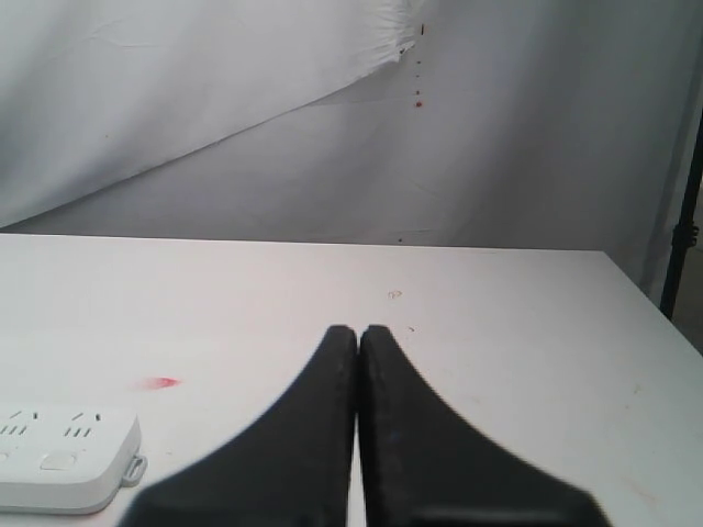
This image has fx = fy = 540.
Along the gripper's pointing direction, would the power strip lie beyond a 30 cm advance?
No
Say whether the arm needs to shift left or right to align with the power strip. Tell me briefly.
Left, no doubt.
In the camera's picture, would you move the gripper up or down to point at the power strip? Answer in a sentence.
It's down.
